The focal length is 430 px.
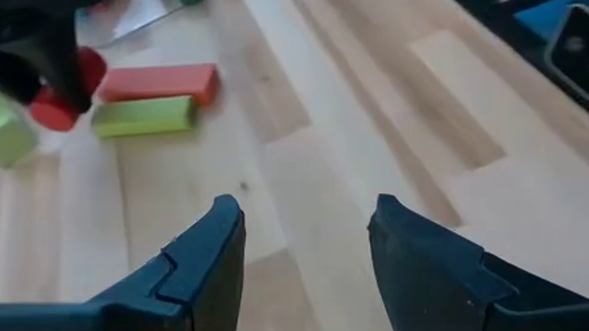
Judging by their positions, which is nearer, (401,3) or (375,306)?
(375,306)

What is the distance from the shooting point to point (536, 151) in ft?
0.803

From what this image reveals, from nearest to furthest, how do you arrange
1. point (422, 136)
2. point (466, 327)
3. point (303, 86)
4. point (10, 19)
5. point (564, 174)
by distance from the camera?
point (466, 327)
point (10, 19)
point (564, 174)
point (422, 136)
point (303, 86)

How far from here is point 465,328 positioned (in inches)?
2.59

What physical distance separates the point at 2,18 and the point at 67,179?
0.121 m

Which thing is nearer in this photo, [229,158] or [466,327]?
[466,327]

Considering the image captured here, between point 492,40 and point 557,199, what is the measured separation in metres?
0.125

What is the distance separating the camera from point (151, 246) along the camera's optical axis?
0.821 ft

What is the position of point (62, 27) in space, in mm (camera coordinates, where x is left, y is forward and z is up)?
(131, 230, 78)

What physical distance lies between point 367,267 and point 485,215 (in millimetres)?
66

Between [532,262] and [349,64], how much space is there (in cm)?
16.9

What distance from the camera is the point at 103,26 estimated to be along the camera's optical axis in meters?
0.396

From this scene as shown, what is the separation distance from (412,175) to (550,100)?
9.7cm

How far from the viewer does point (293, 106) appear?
0.295 metres

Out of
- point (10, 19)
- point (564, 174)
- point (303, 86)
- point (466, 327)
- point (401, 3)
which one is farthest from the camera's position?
point (401, 3)

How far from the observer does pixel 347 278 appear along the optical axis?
22.1cm

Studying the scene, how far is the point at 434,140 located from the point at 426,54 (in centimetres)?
7.6

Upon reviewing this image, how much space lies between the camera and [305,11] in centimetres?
35.4

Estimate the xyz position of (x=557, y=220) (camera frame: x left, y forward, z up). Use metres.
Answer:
(-0.128, 0.221, -0.027)

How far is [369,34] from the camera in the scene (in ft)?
1.064

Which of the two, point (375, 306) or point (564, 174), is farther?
point (564, 174)

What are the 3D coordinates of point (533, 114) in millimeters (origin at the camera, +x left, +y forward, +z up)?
(-139, 259, 30)

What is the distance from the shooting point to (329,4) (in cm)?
35.4
